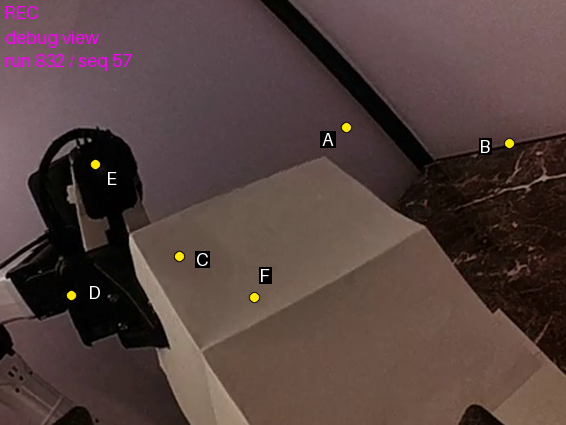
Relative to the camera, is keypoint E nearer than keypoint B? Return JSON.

{"value": true}

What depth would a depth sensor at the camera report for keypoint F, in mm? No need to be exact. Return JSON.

{"value_mm": 210}

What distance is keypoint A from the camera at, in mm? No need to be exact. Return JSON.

{"value_mm": 921}

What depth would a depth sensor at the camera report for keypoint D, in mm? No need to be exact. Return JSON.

{"value_mm": 291}

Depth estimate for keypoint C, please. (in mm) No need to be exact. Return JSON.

{"value_mm": 236}

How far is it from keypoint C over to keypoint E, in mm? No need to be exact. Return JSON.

{"value_mm": 85}

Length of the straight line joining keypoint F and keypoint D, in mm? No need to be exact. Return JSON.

{"value_mm": 154}

